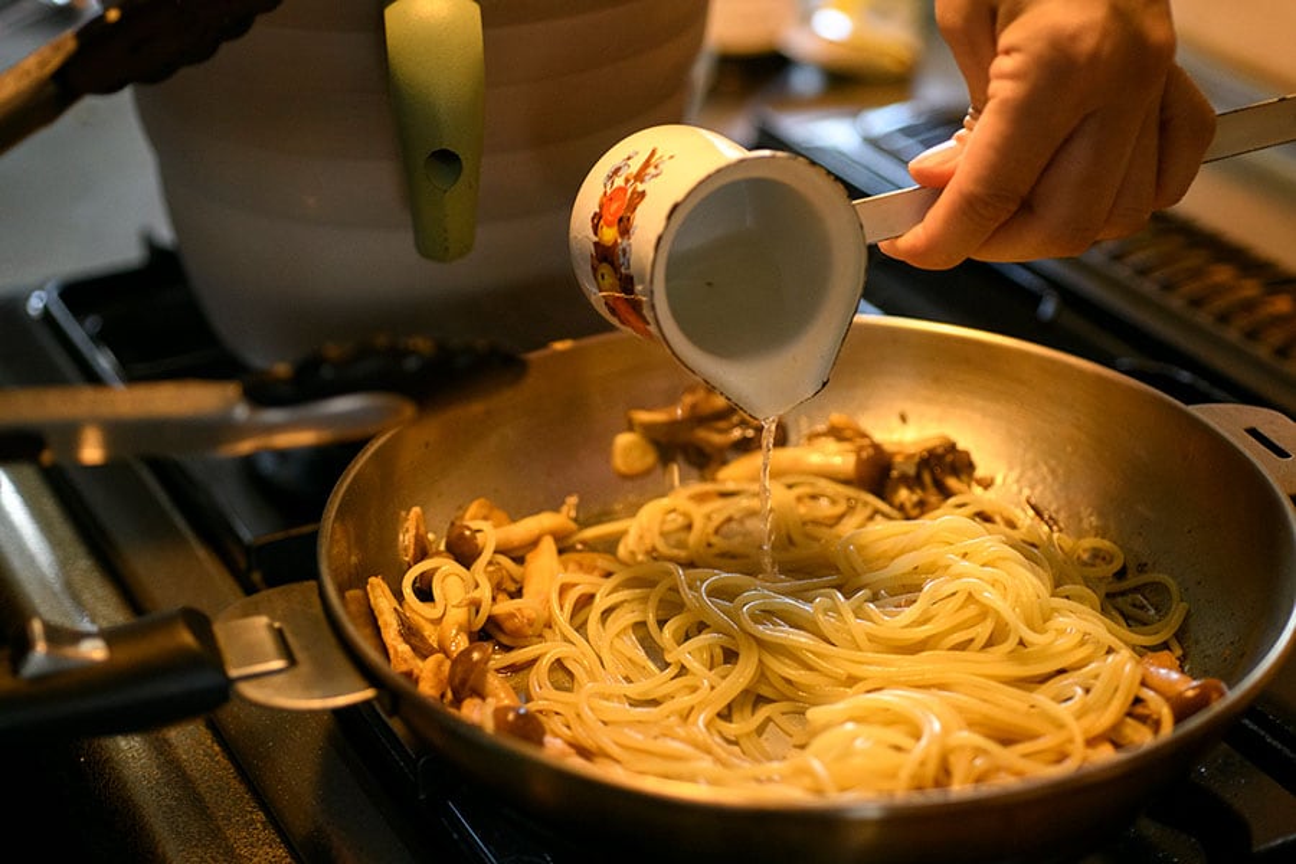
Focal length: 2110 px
What size is the pouring liquid stream along its longest edge? At its longest, the pouring liquid stream measures roughly 4.6 centimetres.
What's the z-distance of the sliced mushroom near (1180, 684) from the camera? The image puts the sliced mushroom near (1180, 684) at a depth of 54.1 centimetres.
How far is the white ceramic pouring cup near (722, 261) from me, looking through this camera? The camera is separated from the white ceramic pouring cup near (722, 261) by 57.9 centimetres.
Width of the pouring liquid stream please. The width across the pouring liquid stream works out to 0.3 centimetres.
will need to grip the white ceramic pouring cup near (722, 261), how wide is it The real-world width of the white ceramic pouring cup near (722, 261) is close to 6.1 centimetres.
Depth estimate for the pouring liquid stream, please. The depth at the pouring liquid stream is 61.1 centimetres.
